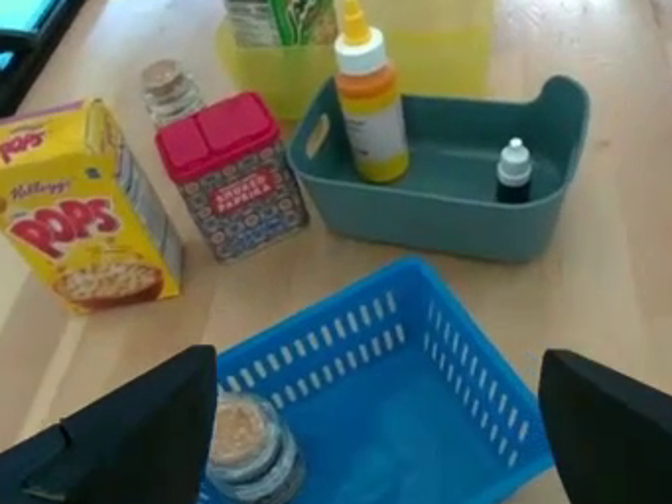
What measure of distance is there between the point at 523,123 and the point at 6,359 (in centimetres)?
34.5

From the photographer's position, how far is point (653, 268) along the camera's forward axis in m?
0.34

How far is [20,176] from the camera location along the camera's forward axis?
1.004ft

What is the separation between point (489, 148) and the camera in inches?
16.00

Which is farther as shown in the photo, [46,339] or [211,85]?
[211,85]

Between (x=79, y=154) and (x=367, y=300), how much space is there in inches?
6.01

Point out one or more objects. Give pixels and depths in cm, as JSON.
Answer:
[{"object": "red tin", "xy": [229, 176], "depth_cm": 35.2}, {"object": "small jar", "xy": [243, 449], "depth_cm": 25.7}]

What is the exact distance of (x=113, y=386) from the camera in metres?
0.36

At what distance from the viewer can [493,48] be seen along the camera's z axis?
48.2 centimetres

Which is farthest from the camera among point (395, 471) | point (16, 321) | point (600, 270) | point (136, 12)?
point (136, 12)

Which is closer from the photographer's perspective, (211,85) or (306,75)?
(306,75)

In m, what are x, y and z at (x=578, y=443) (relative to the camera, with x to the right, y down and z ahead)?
(0.035, 0.028, 0.093)

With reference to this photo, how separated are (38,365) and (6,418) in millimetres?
35

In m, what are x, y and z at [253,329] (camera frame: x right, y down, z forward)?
(-0.047, 0.045, 0.363)

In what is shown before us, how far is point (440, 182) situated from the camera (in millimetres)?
404

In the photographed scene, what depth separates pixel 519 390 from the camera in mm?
247

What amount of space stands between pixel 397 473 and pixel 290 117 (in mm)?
272

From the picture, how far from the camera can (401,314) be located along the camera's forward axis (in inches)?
12.44
